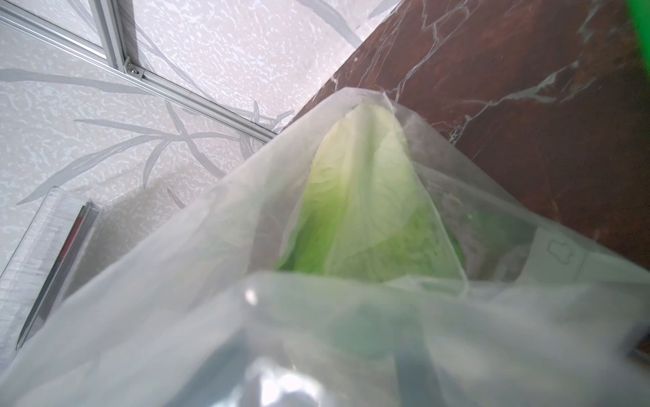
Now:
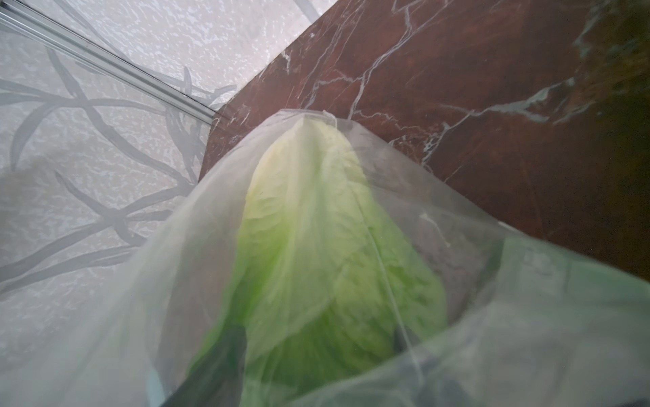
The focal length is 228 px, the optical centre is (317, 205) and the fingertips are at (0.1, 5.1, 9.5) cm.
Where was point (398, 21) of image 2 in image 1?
[427, 36]
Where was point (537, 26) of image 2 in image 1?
[546, 22]
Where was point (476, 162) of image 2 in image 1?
[494, 145]
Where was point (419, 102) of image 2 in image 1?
[445, 101]
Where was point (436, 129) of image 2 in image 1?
[460, 122]
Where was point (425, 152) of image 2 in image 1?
[450, 142]
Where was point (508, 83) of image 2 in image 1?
[521, 74]
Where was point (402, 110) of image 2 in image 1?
[431, 110]
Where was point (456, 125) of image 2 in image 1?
[476, 116]
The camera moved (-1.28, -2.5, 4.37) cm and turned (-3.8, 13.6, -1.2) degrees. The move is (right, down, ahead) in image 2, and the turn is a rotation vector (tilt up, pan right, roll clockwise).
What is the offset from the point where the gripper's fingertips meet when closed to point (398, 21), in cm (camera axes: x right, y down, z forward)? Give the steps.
Same point in image 1: (427, 36)
Lens distortion: small
Corrected for the turn = (427, 36) rotated by (3.8, -13.6, 1.2) degrees = (373, 29)
Disparity in x = 373 − 398 = -25 px
Pixels from centre = 373 − 317 = 56 px
Depth = (focal length × move right − pixels from centre × move ahead) / disparity = (228 × (-1.28) − 56 × 4.37) / (-25) = (-291.84 − 244.72) / (-25) = -536.56 / (-25) = 21.5 cm
Right of the camera ≈ 7.7 cm
Down from the camera ≈ -16.2 cm
Offset = (right, down, depth) − fingertips = (7.7, -16.2, 21.5) − (0.1, 5.1, 9.5) = (7.6, -21.3, 12.0) cm
Between the fingers? no
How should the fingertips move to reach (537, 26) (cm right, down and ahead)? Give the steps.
Same point in image 1: (546, 22)
Lens distortion: small
Corrected for the turn = (546, 22) rotated by (3.8, -13.6, 1.2) degrees = (468, 36)
Disparity in x = 468 − 537 = -69 px
Pixels from centre = 468 − 317 = 151 px
Depth = (focal length × move right − pixels from centre × move ahead) / disparity = (228 × (-1.28) − 151 × 4.37) / (-69) = (-291.84 − 659.87) / (-69) = -951.71 / (-69) = 13.8 cm
Right of the camera ≈ 13.3 cm
Down from the camera ≈ -10.1 cm
Offset = (right, down, depth) − fingertips = (13.3, -10.1, 13.8) − (0.1, 5.1, 9.5) = (13.2, -15.2, 4.3) cm
Between the fingers? no
